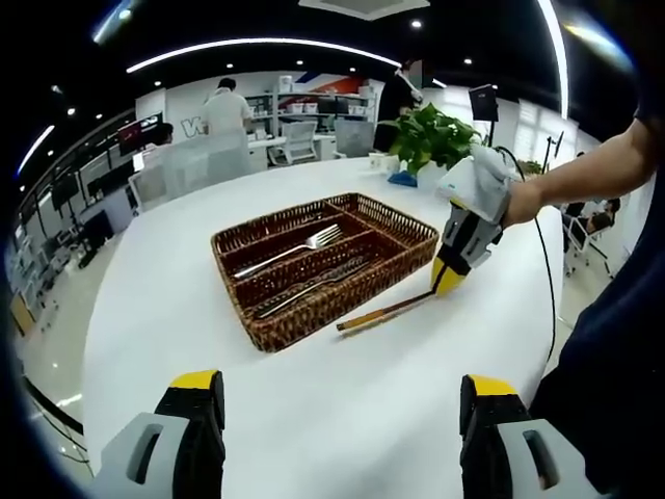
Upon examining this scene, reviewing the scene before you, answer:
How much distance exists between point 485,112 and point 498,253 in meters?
1.794

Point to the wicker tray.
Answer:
(272,336)

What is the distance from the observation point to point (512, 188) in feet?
0.639

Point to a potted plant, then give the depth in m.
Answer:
[435, 135], 0.535 m

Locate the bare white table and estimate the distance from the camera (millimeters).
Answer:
(354, 416), 180 millimeters

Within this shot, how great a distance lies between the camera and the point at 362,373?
21.8cm

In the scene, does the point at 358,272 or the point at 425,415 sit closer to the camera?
the point at 425,415

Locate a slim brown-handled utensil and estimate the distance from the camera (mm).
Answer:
[383, 312], 274 mm

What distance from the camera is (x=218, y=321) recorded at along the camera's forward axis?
26.0 centimetres

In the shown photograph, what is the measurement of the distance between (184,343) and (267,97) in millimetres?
4593

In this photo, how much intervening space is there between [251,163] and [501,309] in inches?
44.36

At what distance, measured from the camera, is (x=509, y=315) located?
280mm

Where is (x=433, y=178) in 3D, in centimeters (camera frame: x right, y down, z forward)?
(30.9, -31.3, 67.1)

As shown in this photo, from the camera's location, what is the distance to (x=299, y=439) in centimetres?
15.7

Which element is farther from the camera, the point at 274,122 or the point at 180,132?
the point at 274,122

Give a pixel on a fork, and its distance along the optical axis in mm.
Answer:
(290, 250), 372 mm

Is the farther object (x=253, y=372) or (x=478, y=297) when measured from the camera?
(x=478, y=297)

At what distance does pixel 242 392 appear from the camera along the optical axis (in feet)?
0.617

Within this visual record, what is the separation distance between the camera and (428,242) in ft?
1.122

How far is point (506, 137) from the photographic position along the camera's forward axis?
3.116 metres

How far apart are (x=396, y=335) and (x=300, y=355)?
0.118 metres

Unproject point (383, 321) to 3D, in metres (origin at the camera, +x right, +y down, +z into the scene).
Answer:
(0.051, 0.069, 0.276)
